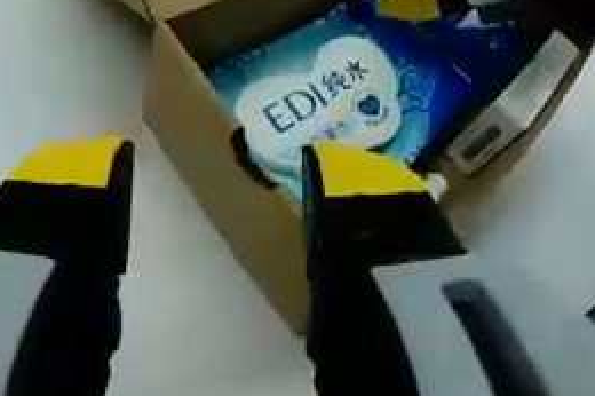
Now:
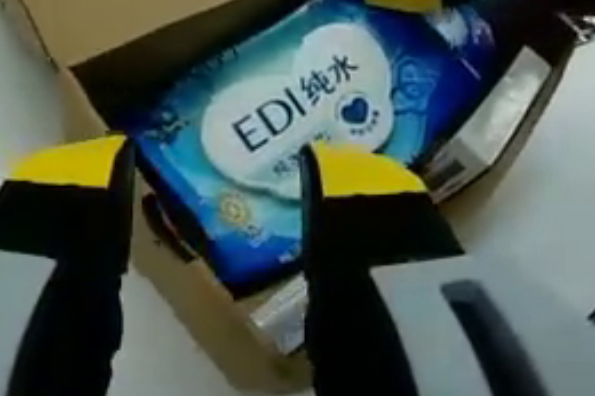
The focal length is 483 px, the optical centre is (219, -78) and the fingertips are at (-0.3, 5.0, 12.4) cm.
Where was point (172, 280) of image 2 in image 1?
[240, 215]
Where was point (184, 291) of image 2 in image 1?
[252, 223]
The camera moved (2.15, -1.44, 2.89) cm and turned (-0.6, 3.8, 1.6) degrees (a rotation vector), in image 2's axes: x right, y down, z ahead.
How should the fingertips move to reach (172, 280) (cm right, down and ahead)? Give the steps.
In image 1: (240, 215)
Lens distortion: too large to triangulate
Depth by eye ≈ 15.3 cm
Right of the camera ≈ -1.9 cm
Down from the camera ≈ 14.2 cm
Offset = (right, down, depth) − fingertips = (-1.9, 14.2, 15.3) − (-0.3, 5.0, 12.4) = (-1.6, 9.2, 2.9) cm
Is that point where the fingertips would close? no
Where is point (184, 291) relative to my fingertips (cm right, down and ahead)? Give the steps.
In image 1: (252, 223)
Lens distortion: too large to triangulate
Depth by eye ≈ 14.7 cm
Right of the camera ≈ -1.4 cm
Down from the camera ≈ 14.3 cm
Offset = (right, down, depth) − fingertips = (-1.4, 14.3, 14.7) − (-0.3, 5.0, 12.4) = (-1.1, 9.3, 2.3) cm
Is that point where the fingertips would close? no
